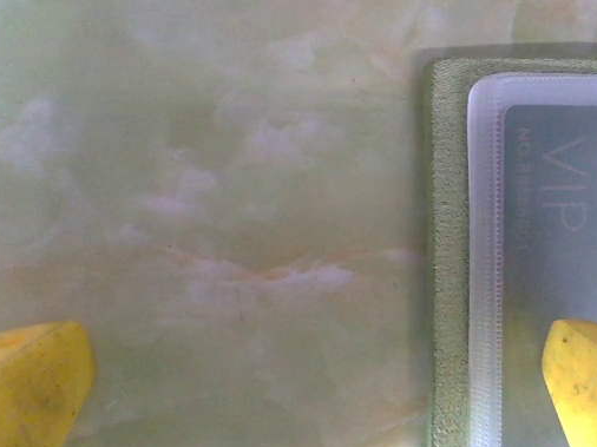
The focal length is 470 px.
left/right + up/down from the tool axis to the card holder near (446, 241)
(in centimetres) The offset is 2.9 centimetres to the right and 0.9 centimetres up.
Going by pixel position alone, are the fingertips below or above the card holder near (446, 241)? The fingertips appear below the card holder near (446, 241) in the 2D image.
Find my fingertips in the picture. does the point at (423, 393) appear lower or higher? In the picture, the point at (423, 393) appears lower than the fingertips.
